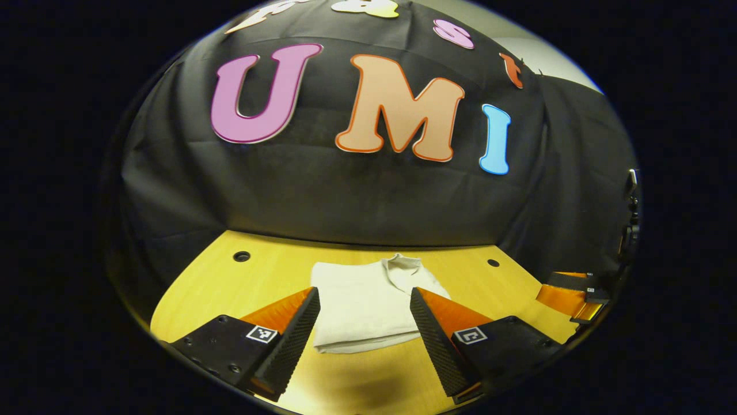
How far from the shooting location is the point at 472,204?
1.738ft

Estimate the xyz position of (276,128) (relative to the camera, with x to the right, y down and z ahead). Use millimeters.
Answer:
(-207, -208, 334)

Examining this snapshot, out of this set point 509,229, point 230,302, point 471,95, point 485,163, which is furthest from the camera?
point 509,229

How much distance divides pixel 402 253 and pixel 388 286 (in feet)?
0.576

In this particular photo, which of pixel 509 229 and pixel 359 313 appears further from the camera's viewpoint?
pixel 509 229

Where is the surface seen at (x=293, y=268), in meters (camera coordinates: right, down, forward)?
(-0.199, 0.172, 0.434)

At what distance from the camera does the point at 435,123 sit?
382 mm

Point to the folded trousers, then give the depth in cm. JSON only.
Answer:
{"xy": [365, 302], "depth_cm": 36.6}

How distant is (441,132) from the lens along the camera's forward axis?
1.296 feet

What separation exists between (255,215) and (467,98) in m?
0.686

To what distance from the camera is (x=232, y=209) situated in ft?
1.374

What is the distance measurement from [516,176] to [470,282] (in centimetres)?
45.3

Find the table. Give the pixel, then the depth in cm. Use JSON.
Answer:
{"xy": [230, 288], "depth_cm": 30.8}

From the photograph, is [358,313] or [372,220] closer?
[358,313]

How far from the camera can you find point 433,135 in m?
0.396

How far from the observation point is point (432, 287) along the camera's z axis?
41.7cm

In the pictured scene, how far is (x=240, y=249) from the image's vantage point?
446mm

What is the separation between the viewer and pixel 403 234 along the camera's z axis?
547 mm

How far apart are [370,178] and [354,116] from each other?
0.558 feet
